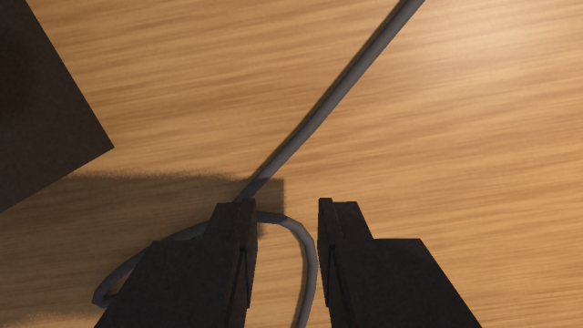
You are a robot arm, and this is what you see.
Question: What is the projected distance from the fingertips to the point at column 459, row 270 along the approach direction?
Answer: about 39 millimeters

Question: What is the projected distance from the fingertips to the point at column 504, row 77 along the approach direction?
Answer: about 38 millimeters

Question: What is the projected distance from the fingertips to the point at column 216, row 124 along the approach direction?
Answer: about 41 millimeters

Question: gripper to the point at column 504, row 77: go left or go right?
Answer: right

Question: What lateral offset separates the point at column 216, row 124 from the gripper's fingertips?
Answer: left: 34 millimeters

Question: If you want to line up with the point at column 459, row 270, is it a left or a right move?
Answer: right

